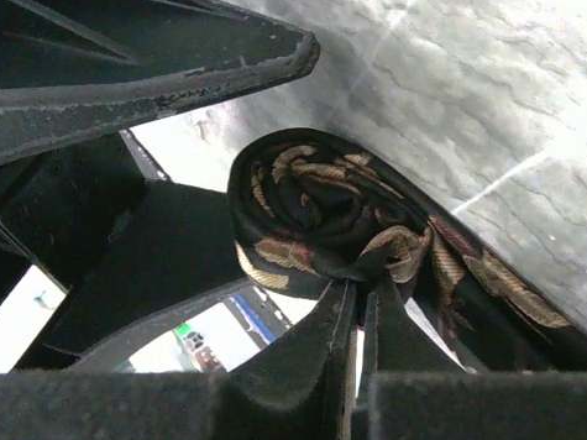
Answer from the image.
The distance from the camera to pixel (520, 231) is 110 mm.
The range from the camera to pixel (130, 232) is 202 mm.
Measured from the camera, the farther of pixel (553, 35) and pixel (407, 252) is pixel (407, 252).
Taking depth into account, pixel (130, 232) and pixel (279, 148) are 77 mm apart.
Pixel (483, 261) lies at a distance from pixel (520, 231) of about 17 mm.
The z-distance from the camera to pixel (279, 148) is 151 mm.
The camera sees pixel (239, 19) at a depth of 126 mm.
